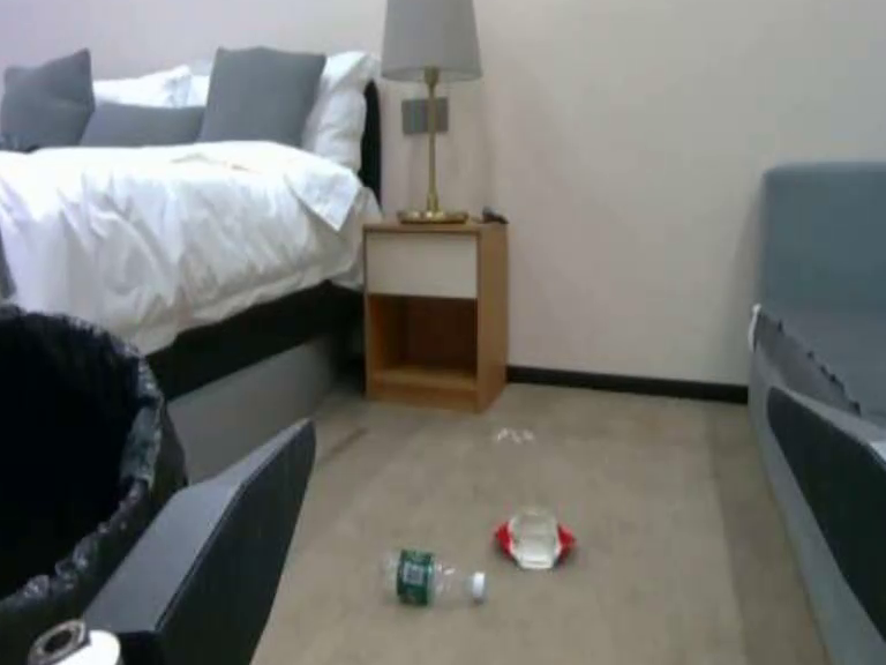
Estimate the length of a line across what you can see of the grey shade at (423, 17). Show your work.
Real span ≈ 26.4 cm
Opposite edges: (385, 17), (474, 17)
Span in the image = 474 − 385 = 89 px
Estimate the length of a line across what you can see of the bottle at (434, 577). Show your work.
Real span ≈ 17.9 cm
Opposite edges: (382, 577), (485, 577)
Span in the image = 485 − 382 = 103 px
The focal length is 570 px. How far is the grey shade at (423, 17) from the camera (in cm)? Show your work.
Depth = focal length × real span ÷ span in the image = 570 × 26.4 ÷ 89 = 169.1 cm
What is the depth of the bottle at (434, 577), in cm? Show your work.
Depth = focal length × real span ÷ span in the image = 570 × 17.9 ÷ 103 = 99.1 cm
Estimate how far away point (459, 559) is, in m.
1.084
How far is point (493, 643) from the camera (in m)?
0.881
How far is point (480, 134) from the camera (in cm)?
198.2
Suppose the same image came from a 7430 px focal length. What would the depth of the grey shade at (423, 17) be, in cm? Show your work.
Depth = focal length × real span ÷ span in the image = 7430 × 26.4 ÷ 89 = 2204.0 cm
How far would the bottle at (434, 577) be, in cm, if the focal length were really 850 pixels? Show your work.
Depth = focal length × real span ÷ span in the image = 850 × 17.9 ÷ 103 = 147.7 cm
